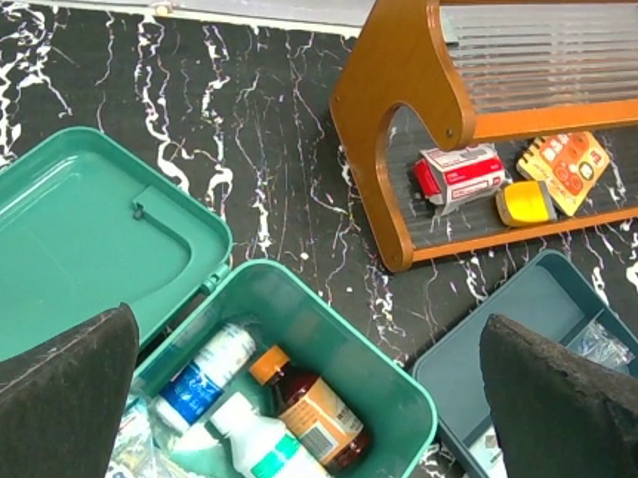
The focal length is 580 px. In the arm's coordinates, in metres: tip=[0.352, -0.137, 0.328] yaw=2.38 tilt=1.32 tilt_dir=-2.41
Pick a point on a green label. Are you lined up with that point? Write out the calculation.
Green label: pixel (279, 465)
Where the gripper would land if it went straight down: (187, 448)
Offset right in the image ≈ 0.058 m
Offset up in the image ≈ -0.013 m
Image right, in the arm's axes = (cos(yaw), sin(yaw)) = (cos(2.38), sin(2.38)) = (-0.724, 0.690)
Image up, in the arm's axes = (-sin(yaw), cos(yaw)) = (-0.690, -0.724)
Move = offset right × image right + offset up × image up = 0.058 × (-0.724, 0.690) + (-0.013) × (-0.690, -0.724) = (-0.033, 0.049) m
Goal = tip + move = (0.352, -0.137) + (-0.033, 0.049) = (0.319, -0.088) m
Distance to move = √((-0.033)² + 0.049²) = 0.059 m
Lined up (within 0.02 m)? 0.059 ≥ 0.02, so no
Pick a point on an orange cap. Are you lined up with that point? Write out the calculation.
Orange cap: pixel (270, 364)
Where the gripper would land if it went straight down: (187, 448)
Offset right in the image ≈ 0.052 m
Offset up in the image ≈ 0.057 m
Image right, in the arm's axes = (cos(yaw), sin(yaw)) = (cos(2.38), sin(2.38)) = (-0.724, 0.690)
Image up, in the arm's axes = (-sin(yaw), cos(yaw)) = (-0.690, -0.724)
Move = offset right × image right + offset up × image up = 0.052 × (-0.724, 0.690) + 0.057 × (-0.690, -0.724) = (-0.077, -0.005) m
Goal = tip + move = (0.352, -0.137) + (-0.077, -0.005) = (0.275, -0.142) m
Distance to move = √((-0.077)² + (-0.005)²) = 0.077 m
Lined up (within 0.02 m)? 0.077 ≥ 0.02, so no
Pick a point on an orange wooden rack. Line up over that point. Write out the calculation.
Orange wooden rack: pixel (404, 86)
Where the gripper would land if it went straight down: (187, 448)
Offset right in the image ≈ 0.126 m
Offset up in the image ≈ 0.252 m
Image right, in the arm's axes = (cos(yaw), sin(yaw)) = (cos(2.38), sin(2.38)) = (-0.724, 0.690)
Image up, in the arm's axes = (-sin(yaw), cos(yaw)) = (-0.690, -0.724)
Move = offset right × image right + offset up × image up = 0.126 × (-0.724, 0.690) + 0.252 × (-0.690, -0.724) = (-0.265, -0.096) m
Goal = tip + move = (0.352, -0.137) + (-0.265, -0.096) = (0.087, -0.233) m
Distance to move = √((-0.265)² + (-0.096)²) = 0.282 m
Lined up before the move (within 0.02 m)? 0.282 ≥ 0.02, so no
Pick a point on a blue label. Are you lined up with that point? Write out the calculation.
Blue label: pixel (202, 375)
Where the gripper would land if it went straight down: (187, 448)
Offset right in the image ≈ 0.004 m
Offset up in the image ≈ 0.048 m
Image right, in the arm's axes = (cos(yaw), sin(yaw)) = (cos(2.38), sin(2.38)) = (-0.724, 0.690)
Image up, in the arm's axes = (-sin(yaw), cos(yaw)) = (-0.690, -0.724)
Move = offset right × image right + offset up × image up = 0.004 × (-0.724, 0.690) + 0.048 × (-0.690, -0.724) = (-0.036, -0.032) m
Goal = tip + move = (0.352, -0.137) + (-0.036, -0.032) = (0.316, -0.169) m
Distance to move = √((-0.036)² + (-0.032)²) = 0.048 m
Lined up (within 0.02 m)? 0.048 ≥ 0.02, so no
